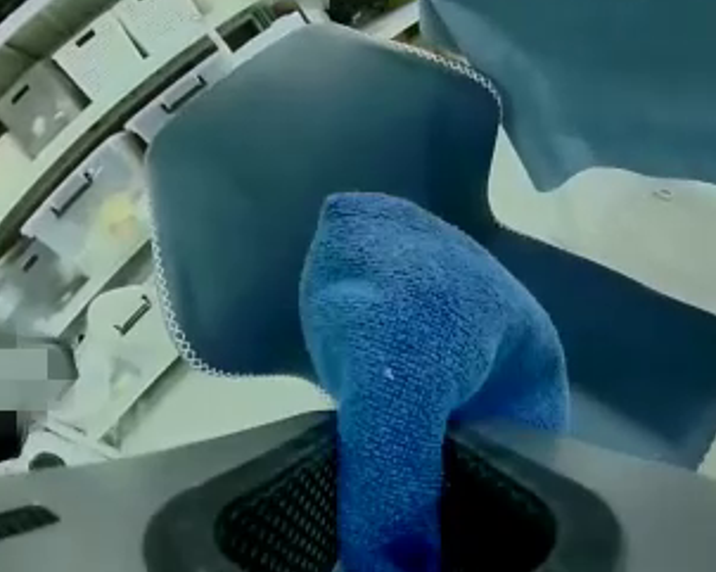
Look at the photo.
How far back from the lens is the spot at (x=425, y=60)? -> 35.7 cm.
Determine whether the cloth at (x=406, y=385) or the spot at (x=641, y=300) is closer to the camera. -> The cloth at (x=406, y=385).
how about the spot at (x=375, y=312), is it farther than 5.2 cm from the camera -> Yep.
Given the spot at (x=150, y=319) and the spot at (x=574, y=3), return the one farther from the camera. -> The spot at (x=150, y=319).
Need depth of the spot at (x=392, y=252) from the camera. -> 10.1 cm.
Estimate how far from the lens the spot at (x=695, y=456) is. -> 23.3 cm.
